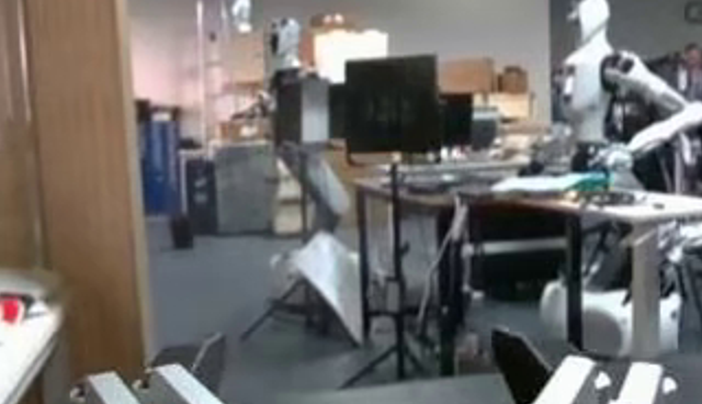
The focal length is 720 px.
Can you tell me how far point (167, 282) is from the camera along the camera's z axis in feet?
15.68

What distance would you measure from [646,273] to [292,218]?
4517 mm

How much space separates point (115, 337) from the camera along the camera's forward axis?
1130 mm

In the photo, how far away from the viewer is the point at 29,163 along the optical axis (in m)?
1.38

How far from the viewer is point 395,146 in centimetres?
238.3

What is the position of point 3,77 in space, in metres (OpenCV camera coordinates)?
(-0.662, -0.235, 1.344)

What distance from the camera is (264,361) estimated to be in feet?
10.53

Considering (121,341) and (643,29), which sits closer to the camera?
(121,341)

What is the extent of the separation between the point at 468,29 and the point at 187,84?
9.581 feet

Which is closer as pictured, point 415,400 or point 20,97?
point 415,400

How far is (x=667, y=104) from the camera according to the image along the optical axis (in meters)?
2.85

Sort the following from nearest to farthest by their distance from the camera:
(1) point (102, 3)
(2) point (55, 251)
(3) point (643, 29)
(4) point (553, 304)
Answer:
(1) point (102, 3)
(2) point (55, 251)
(4) point (553, 304)
(3) point (643, 29)

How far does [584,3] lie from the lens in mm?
3035

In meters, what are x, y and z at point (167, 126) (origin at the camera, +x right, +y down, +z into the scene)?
(-1.855, -0.765, 7.231)

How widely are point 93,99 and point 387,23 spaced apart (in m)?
6.48

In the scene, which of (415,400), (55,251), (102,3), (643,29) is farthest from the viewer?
(643,29)

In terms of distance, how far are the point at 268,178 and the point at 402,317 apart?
4023 millimetres

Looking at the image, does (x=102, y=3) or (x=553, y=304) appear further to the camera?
(x=553, y=304)

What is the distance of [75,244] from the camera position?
125.0 centimetres

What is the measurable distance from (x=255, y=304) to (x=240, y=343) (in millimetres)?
676

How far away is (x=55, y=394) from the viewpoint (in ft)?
3.91

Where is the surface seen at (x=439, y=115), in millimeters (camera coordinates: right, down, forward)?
(285, -280, 2330)

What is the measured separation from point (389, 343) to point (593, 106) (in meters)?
1.37
